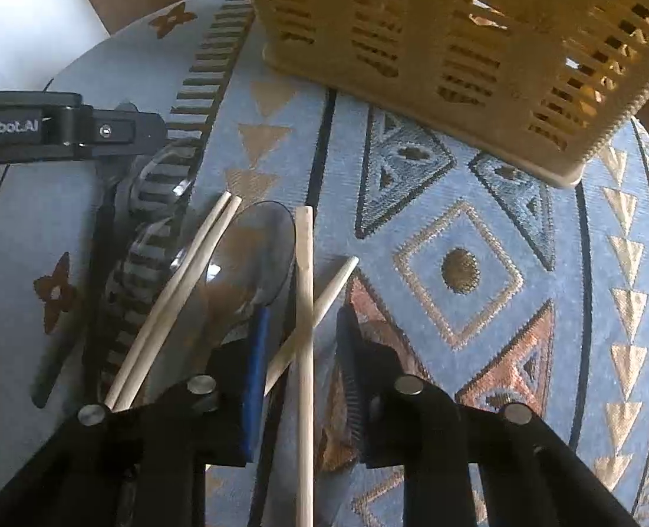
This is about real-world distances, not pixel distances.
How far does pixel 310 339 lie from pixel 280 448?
0.046m

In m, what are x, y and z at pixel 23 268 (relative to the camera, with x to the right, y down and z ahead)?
(-0.177, 0.008, 0.160)

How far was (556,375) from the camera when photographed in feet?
0.417

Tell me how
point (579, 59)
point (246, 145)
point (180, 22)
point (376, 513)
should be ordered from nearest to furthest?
1. point (579, 59)
2. point (376, 513)
3. point (246, 145)
4. point (180, 22)

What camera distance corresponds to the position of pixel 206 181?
16.3 centimetres

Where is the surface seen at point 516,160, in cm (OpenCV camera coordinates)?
(9.1, -4.6, 15.0)

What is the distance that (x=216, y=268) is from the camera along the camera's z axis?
0.494 feet

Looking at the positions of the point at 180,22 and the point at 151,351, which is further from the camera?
the point at 180,22

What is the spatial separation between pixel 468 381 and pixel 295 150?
12.7cm

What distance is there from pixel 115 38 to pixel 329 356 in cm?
27.4

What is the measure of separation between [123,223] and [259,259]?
0.247 ft

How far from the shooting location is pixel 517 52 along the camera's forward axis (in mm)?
99

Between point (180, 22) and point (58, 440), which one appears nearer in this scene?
point (58, 440)

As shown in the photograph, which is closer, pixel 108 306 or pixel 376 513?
pixel 376 513

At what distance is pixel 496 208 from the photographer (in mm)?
148

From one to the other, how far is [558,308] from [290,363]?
4.59 inches

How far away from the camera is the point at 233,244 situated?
15.3 centimetres

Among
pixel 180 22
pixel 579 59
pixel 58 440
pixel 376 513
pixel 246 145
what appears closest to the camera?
pixel 58 440

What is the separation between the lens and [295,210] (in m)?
0.146

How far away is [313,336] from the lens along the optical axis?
0.138m

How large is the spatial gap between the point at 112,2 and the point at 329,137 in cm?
51.0

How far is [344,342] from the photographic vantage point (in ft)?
0.351

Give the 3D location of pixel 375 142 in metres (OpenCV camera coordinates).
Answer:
(0.024, -0.056, 0.161)
